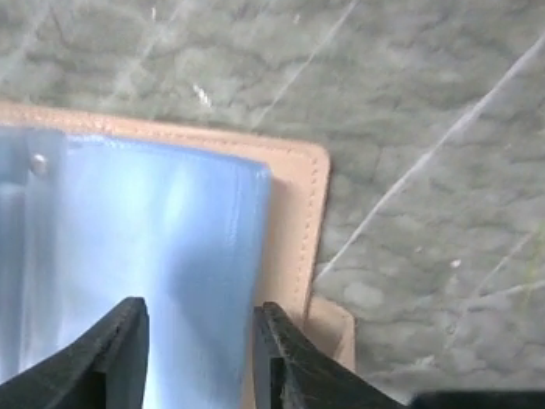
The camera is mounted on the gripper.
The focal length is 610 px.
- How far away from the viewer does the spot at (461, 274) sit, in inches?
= 6.5
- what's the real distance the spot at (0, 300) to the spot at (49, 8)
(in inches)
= 3.3
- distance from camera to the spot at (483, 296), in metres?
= 0.166
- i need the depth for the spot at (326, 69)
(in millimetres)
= 160
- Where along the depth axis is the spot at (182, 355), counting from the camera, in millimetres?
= 169
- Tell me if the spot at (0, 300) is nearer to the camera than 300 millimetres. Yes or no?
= Yes.
